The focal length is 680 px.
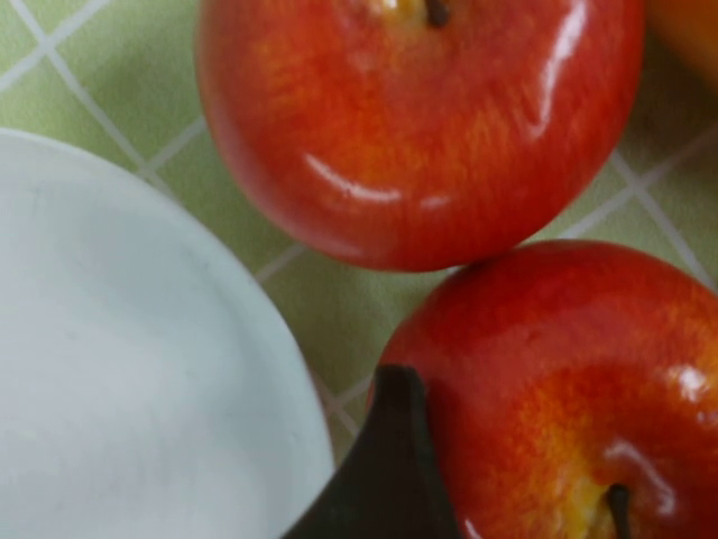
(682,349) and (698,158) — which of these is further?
(698,158)

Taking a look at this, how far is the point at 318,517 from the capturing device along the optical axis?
65 mm

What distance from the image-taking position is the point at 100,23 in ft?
0.571

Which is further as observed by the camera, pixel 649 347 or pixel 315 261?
pixel 315 261

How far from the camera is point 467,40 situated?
105 mm

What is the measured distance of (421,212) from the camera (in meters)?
0.110

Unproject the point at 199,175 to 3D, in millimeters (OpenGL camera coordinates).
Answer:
(-40, 28, -177)

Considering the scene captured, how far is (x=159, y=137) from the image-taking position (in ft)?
0.578

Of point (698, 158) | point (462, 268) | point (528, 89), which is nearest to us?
point (528, 89)

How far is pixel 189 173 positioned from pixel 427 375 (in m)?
0.090

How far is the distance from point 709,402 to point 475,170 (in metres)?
0.052

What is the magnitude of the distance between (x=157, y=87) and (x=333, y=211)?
0.086m

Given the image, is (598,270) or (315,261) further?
(315,261)

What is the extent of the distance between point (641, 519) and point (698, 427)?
18 mm

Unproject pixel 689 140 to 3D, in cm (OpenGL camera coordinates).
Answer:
(8.0, 3.5, -16.5)

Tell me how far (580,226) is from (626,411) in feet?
0.234

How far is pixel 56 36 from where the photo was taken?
0.176 meters

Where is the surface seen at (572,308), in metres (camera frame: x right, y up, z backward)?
(0.037, -0.004, -0.115)

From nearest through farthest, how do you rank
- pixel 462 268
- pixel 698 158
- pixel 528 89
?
pixel 528 89, pixel 462 268, pixel 698 158

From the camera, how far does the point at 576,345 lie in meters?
0.113

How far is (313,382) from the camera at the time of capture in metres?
0.182

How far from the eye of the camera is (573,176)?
4.44 inches

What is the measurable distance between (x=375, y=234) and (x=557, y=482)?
50 mm
